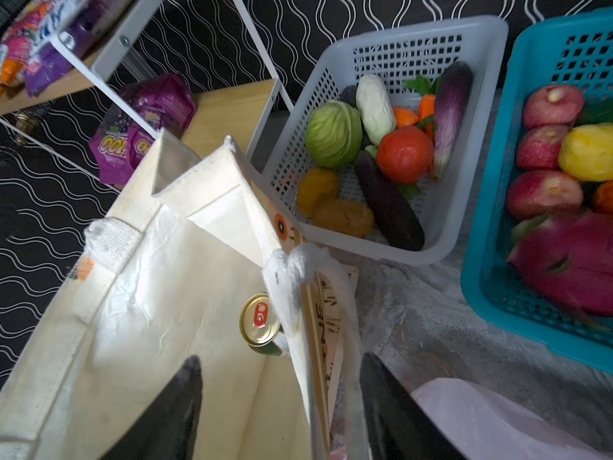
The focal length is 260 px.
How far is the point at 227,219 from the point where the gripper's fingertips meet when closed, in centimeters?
13.1

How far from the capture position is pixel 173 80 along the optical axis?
389 millimetres

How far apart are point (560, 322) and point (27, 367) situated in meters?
0.479

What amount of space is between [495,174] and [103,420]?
1.364 ft

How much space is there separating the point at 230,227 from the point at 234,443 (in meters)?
0.270

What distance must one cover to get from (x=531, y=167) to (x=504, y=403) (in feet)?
0.847

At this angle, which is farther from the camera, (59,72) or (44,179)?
(44,179)

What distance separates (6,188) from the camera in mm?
435

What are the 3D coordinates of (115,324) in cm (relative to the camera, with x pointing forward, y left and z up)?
(21.0, 16.7, -7.7)

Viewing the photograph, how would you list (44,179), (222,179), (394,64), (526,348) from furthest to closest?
(44,179), (394,64), (526,348), (222,179)

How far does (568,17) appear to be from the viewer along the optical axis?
323mm

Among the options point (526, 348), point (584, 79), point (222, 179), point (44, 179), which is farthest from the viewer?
point (44, 179)

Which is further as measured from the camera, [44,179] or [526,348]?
[44,179]

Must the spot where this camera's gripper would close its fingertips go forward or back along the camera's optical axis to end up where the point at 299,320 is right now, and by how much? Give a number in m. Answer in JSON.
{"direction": "forward", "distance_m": 0.024}

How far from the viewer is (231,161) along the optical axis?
157mm

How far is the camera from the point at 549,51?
342 millimetres

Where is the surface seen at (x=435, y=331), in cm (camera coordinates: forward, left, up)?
(33.3, -15.3, -11.5)

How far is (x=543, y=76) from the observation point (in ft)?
1.183

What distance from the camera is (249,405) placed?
34.1cm

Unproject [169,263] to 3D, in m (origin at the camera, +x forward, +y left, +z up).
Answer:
(0.229, 0.128, -0.029)

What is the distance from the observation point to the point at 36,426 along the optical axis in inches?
6.38

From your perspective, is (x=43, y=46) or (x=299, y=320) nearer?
(x=299, y=320)

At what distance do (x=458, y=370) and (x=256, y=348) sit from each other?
0.751 ft

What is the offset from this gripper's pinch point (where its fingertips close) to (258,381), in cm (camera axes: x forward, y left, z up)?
(26.2, 5.8, -14.8)

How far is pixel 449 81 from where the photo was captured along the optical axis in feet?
1.257

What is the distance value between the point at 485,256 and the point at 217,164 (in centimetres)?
26.3

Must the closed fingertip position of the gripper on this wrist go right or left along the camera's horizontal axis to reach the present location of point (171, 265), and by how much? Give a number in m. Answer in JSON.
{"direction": "left", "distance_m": 0.117}
